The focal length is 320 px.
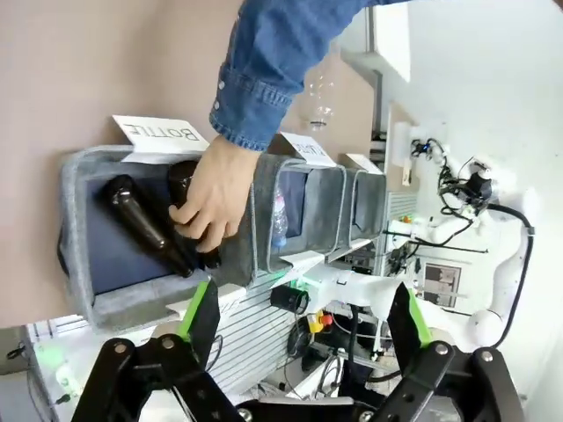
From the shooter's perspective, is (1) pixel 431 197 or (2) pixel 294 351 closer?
(2) pixel 294 351

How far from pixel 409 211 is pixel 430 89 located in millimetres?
1587

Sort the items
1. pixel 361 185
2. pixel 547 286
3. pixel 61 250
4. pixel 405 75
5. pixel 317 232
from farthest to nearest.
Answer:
1. pixel 547 286
2. pixel 405 75
3. pixel 361 185
4. pixel 317 232
5. pixel 61 250

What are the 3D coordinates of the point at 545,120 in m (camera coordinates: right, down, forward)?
(2.737, -0.983, 2.381)

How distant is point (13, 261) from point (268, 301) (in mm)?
812

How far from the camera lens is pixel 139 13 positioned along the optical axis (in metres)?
0.377

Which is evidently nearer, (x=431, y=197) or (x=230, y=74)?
(x=230, y=74)

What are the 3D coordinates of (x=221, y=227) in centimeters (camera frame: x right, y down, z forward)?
(-7.6, 1.5, 39.6)

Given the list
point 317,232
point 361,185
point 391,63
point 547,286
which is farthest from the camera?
point 547,286

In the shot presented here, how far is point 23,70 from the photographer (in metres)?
0.264

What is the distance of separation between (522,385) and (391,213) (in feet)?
10.084

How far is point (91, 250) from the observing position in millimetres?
383

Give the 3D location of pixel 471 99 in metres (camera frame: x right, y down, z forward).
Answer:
(2.028, -1.242, 2.845)

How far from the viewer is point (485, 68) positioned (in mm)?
2661

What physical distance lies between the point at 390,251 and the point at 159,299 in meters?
1.852

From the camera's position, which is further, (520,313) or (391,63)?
(520,313)

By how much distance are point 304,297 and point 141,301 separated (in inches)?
27.26

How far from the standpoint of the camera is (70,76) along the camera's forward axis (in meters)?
0.321

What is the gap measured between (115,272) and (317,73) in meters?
0.694

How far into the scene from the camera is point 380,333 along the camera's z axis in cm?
206.7

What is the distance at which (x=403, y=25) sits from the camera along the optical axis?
1.475m

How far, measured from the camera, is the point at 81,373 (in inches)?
17.42

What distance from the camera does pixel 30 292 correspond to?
1.028ft
